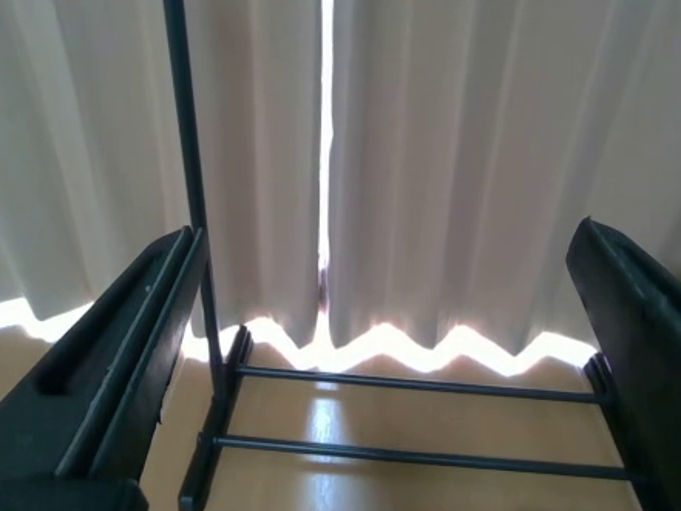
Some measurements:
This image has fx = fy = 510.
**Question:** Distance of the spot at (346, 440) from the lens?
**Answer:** roughly 88.7 centimetres

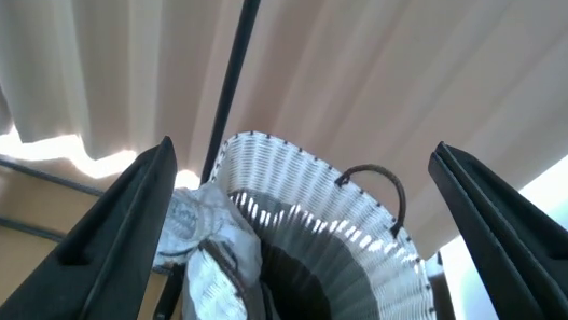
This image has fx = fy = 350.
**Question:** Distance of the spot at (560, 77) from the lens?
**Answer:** roughly 80.3 centimetres

